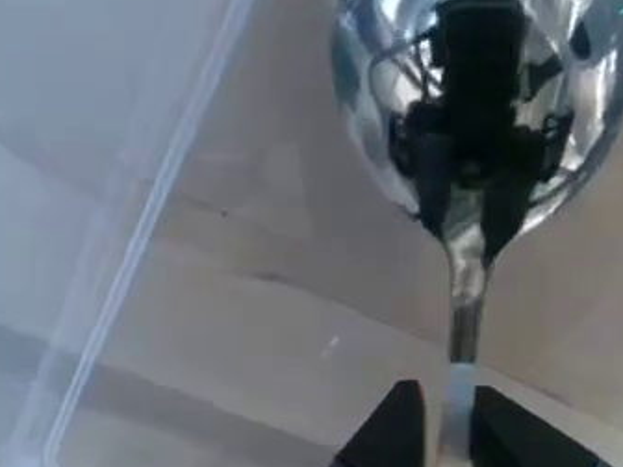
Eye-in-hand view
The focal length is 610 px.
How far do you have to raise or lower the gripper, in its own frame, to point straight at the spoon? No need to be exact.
Looks like 0.06 meters up.

